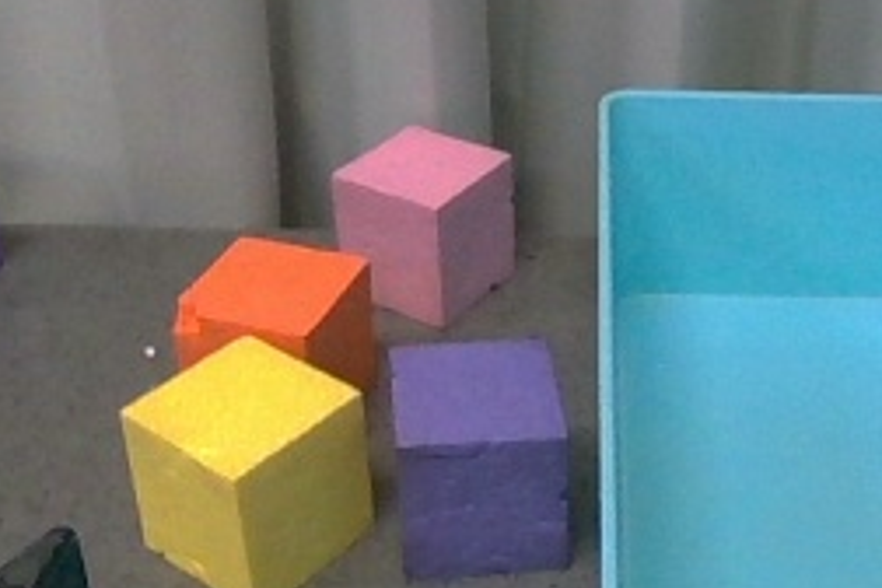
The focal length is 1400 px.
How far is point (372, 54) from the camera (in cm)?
67.5
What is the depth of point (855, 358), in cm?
60.5
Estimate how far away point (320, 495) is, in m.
0.479
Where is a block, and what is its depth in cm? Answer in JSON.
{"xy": [250, 449], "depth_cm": 45.3}
